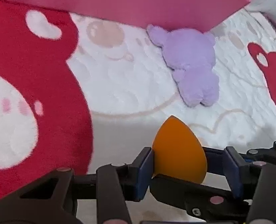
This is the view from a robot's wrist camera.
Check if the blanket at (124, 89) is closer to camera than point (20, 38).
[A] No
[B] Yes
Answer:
A
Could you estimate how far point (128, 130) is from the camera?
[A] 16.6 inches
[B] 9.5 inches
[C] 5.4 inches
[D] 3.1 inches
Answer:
B
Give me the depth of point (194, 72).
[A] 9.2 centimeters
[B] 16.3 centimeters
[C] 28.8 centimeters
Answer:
C
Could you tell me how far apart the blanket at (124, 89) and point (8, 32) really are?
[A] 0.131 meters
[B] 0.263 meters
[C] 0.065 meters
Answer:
A
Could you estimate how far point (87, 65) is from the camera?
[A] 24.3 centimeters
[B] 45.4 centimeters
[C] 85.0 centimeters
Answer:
A
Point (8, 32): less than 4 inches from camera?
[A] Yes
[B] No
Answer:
B
